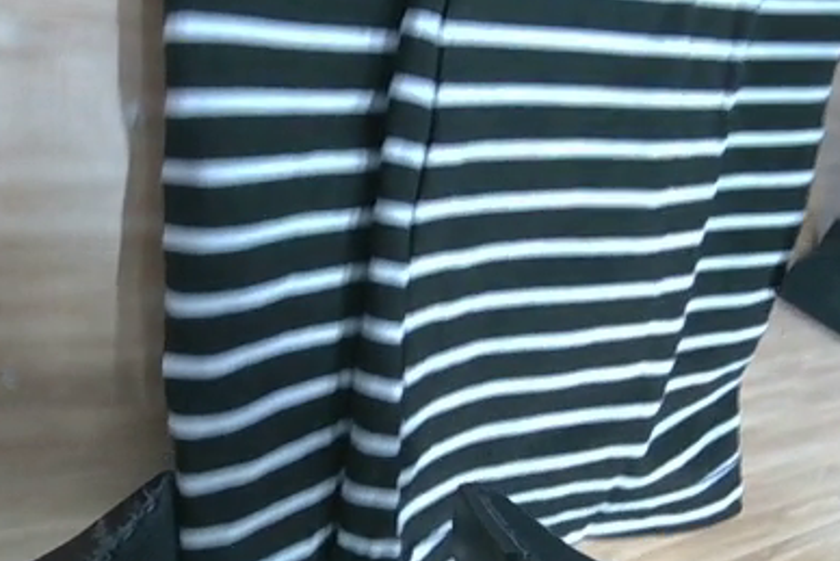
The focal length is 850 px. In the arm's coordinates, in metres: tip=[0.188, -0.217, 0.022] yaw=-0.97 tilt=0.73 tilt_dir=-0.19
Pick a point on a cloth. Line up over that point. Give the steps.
Cloth: at (496, 113)
Going straight down, the gripper lands at: (293, 479)
Error right in the picture ≈ 0.041 m
Error up in the picture ≈ 0.063 m
Picture right, in the arm's axes = (cos(yaw), sin(yaw)) = (cos(-0.97), sin(-0.97)) = (0.565, -0.825)
Picture up, in the arm's axes = (-sin(yaw), cos(yaw)) = (0.825, 0.565)
Move = error right × picture right + error up × picture up = 0.041 × (0.565, -0.825) + 0.063 × (0.825, 0.565) = (0.075, 0.002) m
New position = tip + move = (0.188, -0.217) + (0.075, 0.002) = (0.263, -0.215) m
Distance to move = √(0.075² + 0.002²) = 0.075 m
Lined up before moving (within 0.02 m)? 0.075 ≥ 0.02, so no
